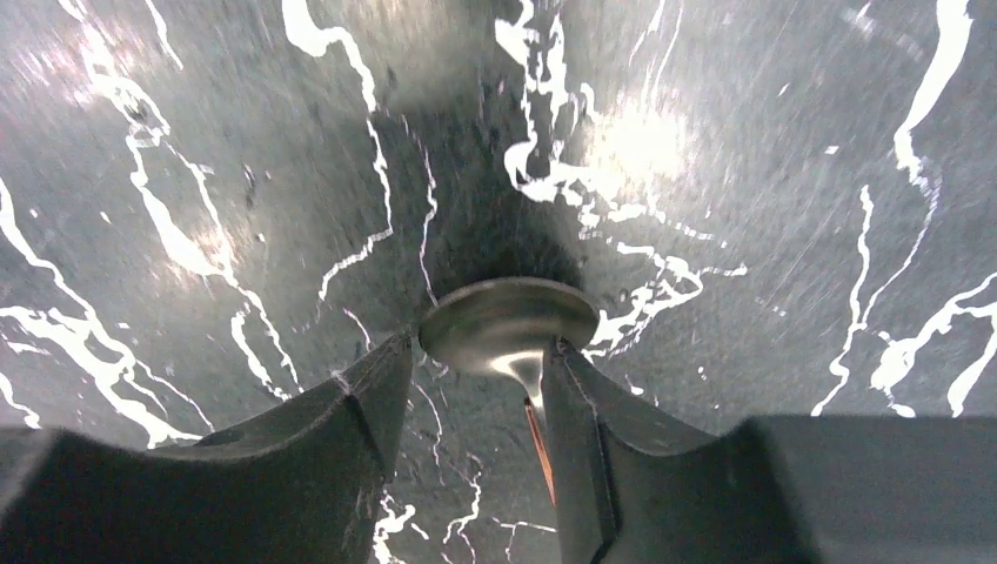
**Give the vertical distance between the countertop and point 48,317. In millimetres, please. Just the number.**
0

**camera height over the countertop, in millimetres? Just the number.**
128

